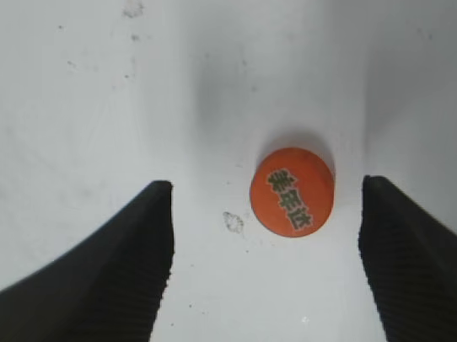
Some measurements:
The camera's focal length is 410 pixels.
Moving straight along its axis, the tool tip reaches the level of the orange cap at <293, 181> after 16 mm.
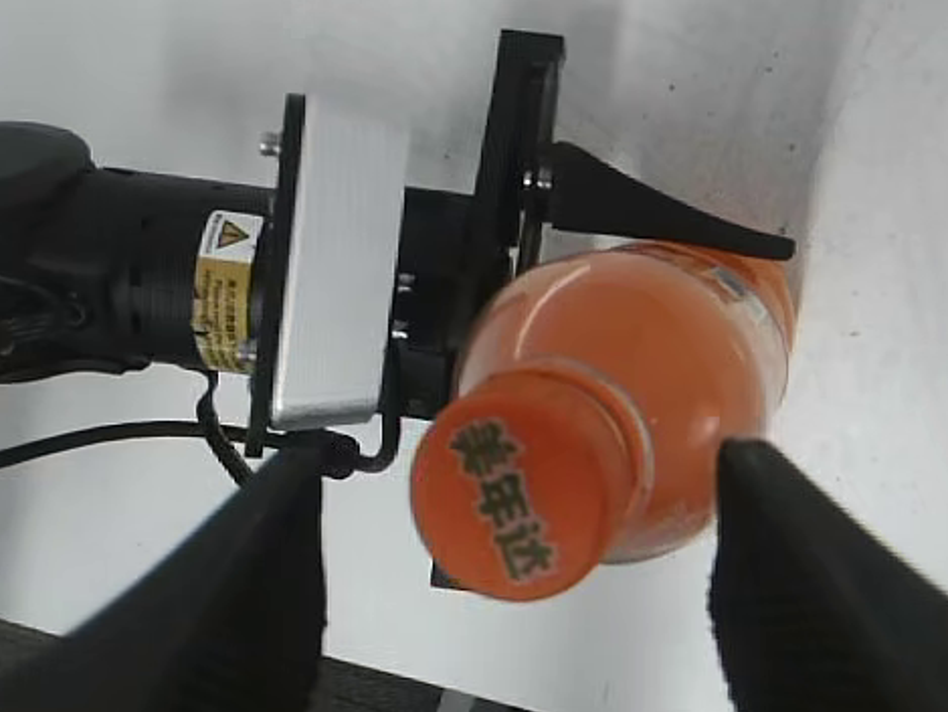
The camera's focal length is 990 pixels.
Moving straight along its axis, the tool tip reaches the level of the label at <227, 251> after 165 mm.
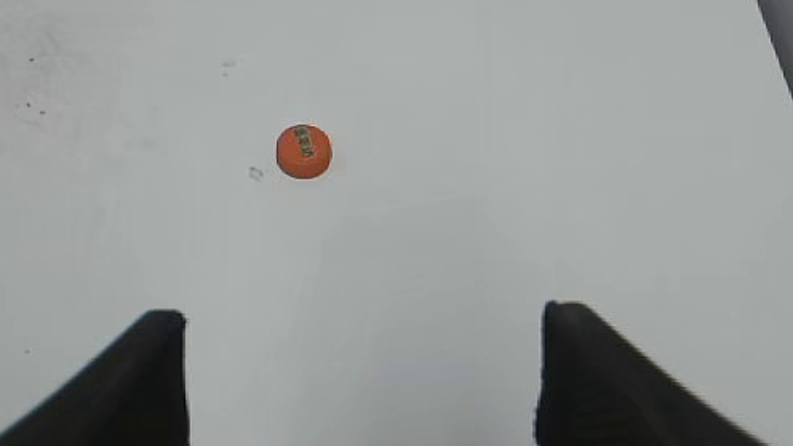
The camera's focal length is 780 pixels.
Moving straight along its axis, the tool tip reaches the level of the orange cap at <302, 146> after 290 mm.
